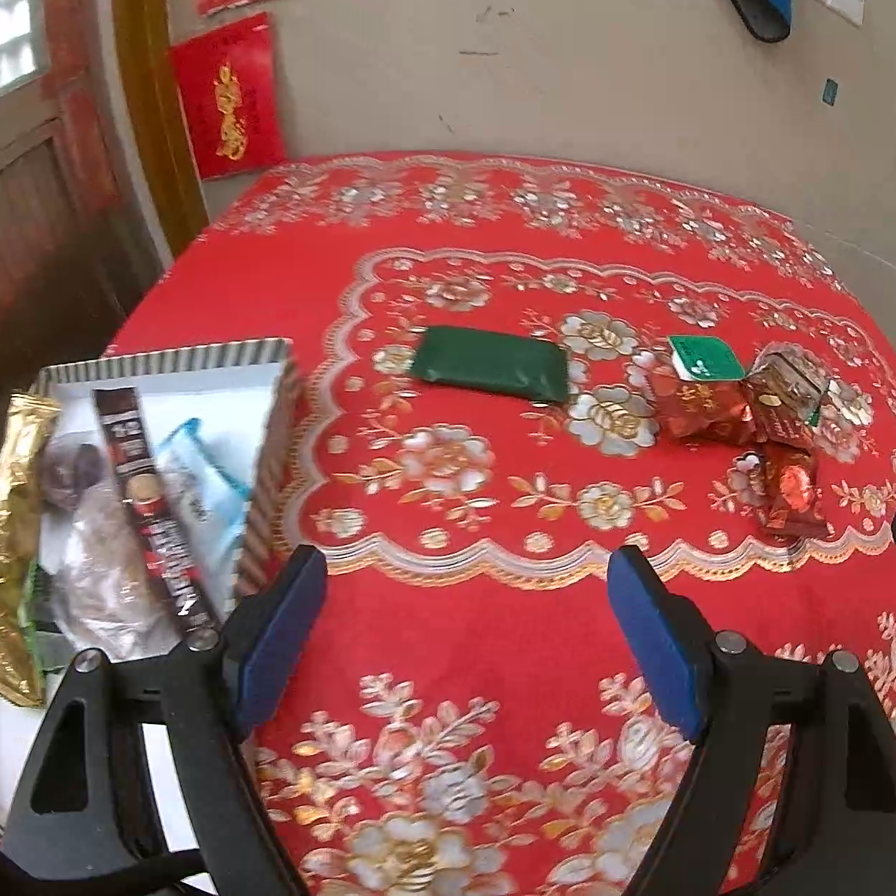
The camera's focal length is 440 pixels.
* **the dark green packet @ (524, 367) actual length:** 9 cm
